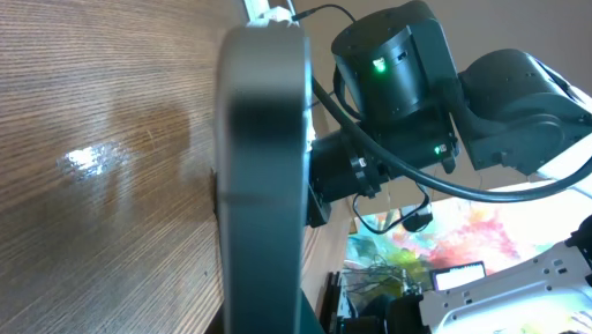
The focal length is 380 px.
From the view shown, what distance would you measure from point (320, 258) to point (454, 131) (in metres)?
0.415

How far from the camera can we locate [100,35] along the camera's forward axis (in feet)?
0.817

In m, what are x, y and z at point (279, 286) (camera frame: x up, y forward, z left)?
(-0.017, 0.055, 0.002)

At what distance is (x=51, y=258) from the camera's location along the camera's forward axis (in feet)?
0.585

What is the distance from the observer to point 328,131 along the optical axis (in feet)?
3.028

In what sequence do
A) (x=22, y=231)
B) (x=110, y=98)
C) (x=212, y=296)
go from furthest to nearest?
(x=212, y=296), (x=110, y=98), (x=22, y=231)

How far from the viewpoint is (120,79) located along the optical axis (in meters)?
0.258

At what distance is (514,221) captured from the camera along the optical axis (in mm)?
2385

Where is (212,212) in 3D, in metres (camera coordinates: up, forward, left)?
(-0.041, 0.339, 0.077)

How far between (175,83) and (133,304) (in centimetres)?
19.1

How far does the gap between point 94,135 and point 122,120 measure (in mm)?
31

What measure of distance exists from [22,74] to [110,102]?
0.202ft

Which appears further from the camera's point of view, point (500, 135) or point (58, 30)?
point (500, 135)

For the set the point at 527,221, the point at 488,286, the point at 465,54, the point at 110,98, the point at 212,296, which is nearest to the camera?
the point at 110,98

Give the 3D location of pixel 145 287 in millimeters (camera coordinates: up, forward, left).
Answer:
(-78, 236, 98)

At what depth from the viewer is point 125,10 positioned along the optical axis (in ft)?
0.919

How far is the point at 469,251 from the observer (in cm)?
247.6

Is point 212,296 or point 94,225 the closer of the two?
point 94,225

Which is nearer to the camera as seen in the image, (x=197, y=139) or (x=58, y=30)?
(x=58, y=30)

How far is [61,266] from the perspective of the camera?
0.183 meters

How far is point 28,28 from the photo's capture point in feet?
0.640

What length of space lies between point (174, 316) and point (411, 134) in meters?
0.216

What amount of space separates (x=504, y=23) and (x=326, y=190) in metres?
0.777
